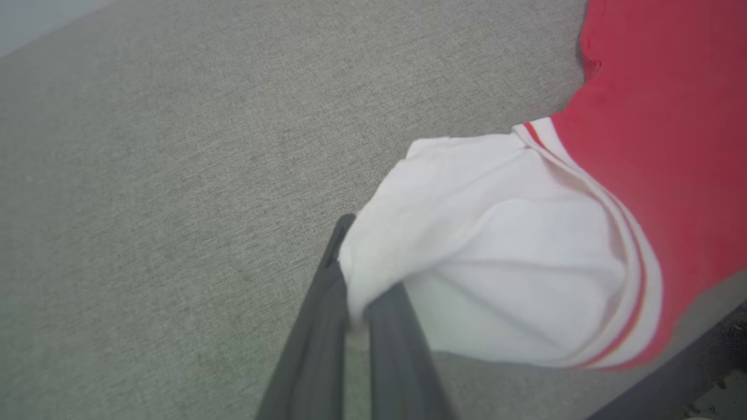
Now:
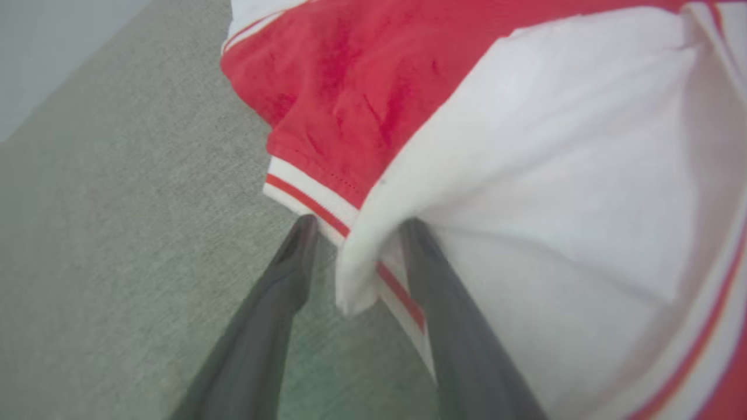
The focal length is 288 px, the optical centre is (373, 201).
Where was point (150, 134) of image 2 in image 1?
[156, 37]
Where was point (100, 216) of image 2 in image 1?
[105, 75]
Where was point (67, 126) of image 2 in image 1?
[96, 30]
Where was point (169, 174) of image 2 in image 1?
[161, 57]
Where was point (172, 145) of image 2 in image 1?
[168, 43]
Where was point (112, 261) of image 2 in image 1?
[105, 98]
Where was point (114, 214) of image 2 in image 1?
[115, 75]
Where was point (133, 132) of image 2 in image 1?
[145, 35]
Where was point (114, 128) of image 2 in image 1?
[132, 32]
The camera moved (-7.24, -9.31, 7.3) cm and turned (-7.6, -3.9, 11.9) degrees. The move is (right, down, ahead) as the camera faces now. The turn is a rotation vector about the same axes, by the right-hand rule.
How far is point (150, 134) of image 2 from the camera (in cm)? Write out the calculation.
Same point in image 1: (156, 37)
Lens distortion: too large to triangulate
Depth ≈ 15.7 cm
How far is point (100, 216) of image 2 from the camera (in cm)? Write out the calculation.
Same point in image 1: (105, 75)
Lens distortion: too large to triangulate
Depth ≈ 15.0 cm
